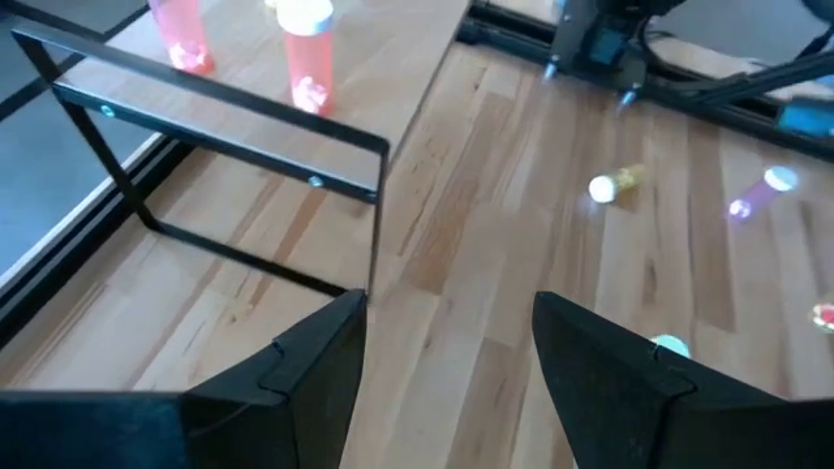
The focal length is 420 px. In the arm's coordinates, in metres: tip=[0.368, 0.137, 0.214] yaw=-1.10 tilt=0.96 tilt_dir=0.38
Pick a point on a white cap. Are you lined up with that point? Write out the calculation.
White cap: at (305, 25)
Spot straight below the gripper: (395, 447)
Gap right in the picture ≈ -0.063 m
Gap up in the picture ≈ 0.153 m
Picture right, in the arm's axes = (cos(yaw), sin(yaw)) = (cos(-1.10), sin(-1.10)) = (0.454, -0.891)
Picture up, in the arm's axes = (-sin(yaw), cos(yaw)) = (0.891, 0.454)
Move = gap right · picture right + gap up · picture up = -0.063 · (0.454, -0.891) + 0.153 · (0.891, 0.454) = (0.108, 0.126) m
Goal = tip + move = (0.368, 0.137) + (0.108, 0.126) = (0.476, 0.263) m
Distance to move = √(0.108² + 0.126²) = 0.166 m
Lined up (within 0.02 m)? 0.166 ≥ 0.02, so no
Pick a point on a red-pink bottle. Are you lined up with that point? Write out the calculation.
Red-pink bottle: at (314, 82)
Spot straight below the gripper: (395, 447)
Gap right in the picture ≈ -0.062 m
Gap up in the picture ≈ 0.160 m
Picture right, in the arm's axes = (cos(yaw), sin(yaw)) = (cos(-1.10), sin(-1.10)) = (0.454, -0.891)
Picture up, in the arm's axes = (-sin(yaw), cos(yaw)) = (0.891, 0.454)
Move = gap right · picture right + gap up · picture up = -0.062 · (0.454, -0.891) + 0.160 · (0.891, 0.454) = (0.114, 0.128) m
Goal = tip + move = (0.368, 0.137) + (0.114, 0.128) = (0.482, 0.265) m
Distance to move = √(0.114² + 0.128²) = 0.171 m
Lined up (within 0.02 m)? 0.171 ≥ 0.02, so no
